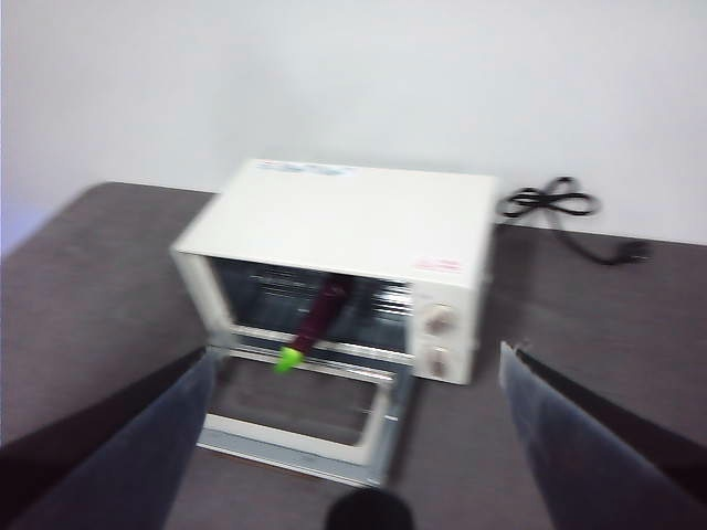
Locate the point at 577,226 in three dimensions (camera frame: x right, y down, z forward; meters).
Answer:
(0.362, -0.062, 0.844)

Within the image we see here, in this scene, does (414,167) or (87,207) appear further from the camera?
(87,207)

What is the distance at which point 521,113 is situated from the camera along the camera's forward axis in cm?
74.0

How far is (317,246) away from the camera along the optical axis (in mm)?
565

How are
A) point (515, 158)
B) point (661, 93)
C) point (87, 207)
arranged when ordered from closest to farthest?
point (661, 93)
point (515, 158)
point (87, 207)

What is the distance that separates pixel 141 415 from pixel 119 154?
1.081 meters

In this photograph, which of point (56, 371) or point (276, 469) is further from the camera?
point (56, 371)

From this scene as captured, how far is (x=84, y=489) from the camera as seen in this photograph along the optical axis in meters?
0.077

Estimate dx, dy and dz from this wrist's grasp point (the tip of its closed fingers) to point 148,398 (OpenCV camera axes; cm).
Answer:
(-4.1, 0.0, -3.8)

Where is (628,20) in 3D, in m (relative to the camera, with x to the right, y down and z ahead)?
(0.332, -0.305, 0.624)

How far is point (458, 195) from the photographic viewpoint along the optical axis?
2.008 ft

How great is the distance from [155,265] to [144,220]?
149 mm

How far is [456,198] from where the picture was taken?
60.8 cm

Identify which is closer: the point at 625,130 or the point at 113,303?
the point at 625,130

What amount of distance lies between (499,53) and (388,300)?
0.377m

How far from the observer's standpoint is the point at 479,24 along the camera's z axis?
0.679 metres

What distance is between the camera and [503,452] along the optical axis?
58.1 cm

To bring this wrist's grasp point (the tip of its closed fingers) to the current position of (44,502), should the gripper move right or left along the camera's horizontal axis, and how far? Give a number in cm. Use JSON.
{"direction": "left", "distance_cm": 4.3}

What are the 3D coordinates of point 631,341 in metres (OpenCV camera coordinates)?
(0.364, 0.106, 0.678)

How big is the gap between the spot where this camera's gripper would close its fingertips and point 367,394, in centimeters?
53.6

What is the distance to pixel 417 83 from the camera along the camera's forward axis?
2.486 ft

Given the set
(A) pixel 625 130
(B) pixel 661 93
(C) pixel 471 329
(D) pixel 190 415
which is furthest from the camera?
(A) pixel 625 130

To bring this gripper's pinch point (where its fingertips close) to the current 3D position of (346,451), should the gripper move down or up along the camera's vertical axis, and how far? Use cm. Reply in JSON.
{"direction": "down", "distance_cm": 18.7}

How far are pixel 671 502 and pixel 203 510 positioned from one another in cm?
58.6

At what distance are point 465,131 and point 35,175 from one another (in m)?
0.981

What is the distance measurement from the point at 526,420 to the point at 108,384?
0.706 m

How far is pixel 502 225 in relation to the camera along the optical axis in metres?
0.848
